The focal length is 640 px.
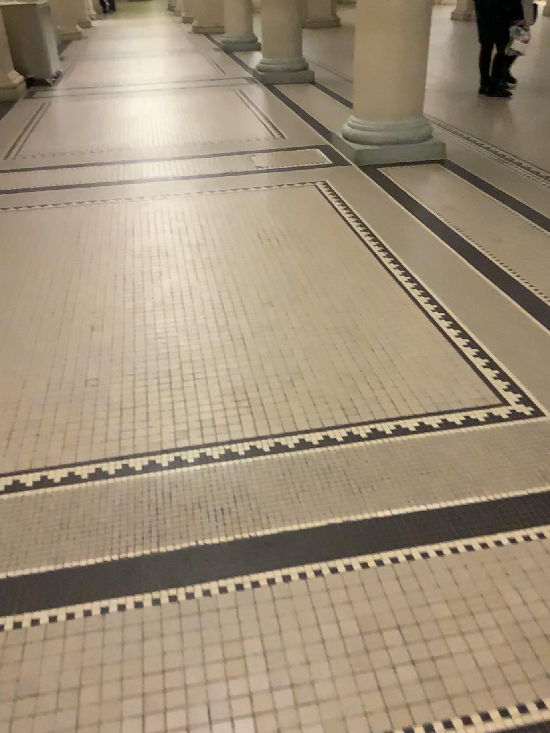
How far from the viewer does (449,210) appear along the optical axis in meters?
3.92

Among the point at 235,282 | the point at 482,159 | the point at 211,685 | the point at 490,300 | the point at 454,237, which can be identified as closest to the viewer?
the point at 211,685

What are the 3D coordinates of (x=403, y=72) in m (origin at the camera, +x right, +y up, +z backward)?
(0.94, 2.15, -4.63)

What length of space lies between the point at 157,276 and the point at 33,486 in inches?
60.1

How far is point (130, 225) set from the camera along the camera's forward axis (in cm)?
385

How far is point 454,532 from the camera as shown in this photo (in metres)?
1.69

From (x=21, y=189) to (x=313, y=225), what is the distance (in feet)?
7.47

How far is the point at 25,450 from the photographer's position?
204 cm

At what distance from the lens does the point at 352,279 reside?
307 cm

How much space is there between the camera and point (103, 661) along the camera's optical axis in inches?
55.4

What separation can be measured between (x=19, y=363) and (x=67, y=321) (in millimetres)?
366

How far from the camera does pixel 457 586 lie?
154 cm

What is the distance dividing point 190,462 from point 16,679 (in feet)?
2.52

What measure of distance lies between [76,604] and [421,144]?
439 cm

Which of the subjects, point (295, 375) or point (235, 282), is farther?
point (235, 282)

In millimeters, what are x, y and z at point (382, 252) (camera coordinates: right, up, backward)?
(570, 603, -3357)

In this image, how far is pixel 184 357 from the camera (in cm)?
251

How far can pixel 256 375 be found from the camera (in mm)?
2378

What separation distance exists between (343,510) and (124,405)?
2.95 ft

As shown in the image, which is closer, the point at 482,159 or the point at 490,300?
the point at 490,300

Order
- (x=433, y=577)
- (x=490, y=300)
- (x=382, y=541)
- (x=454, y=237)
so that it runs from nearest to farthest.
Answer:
1. (x=433, y=577)
2. (x=382, y=541)
3. (x=490, y=300)
4. (x=454, y=237)

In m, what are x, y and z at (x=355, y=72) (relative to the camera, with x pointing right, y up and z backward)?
(0.59, 2.17, -4.66)

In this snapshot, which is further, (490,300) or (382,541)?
(490,300)
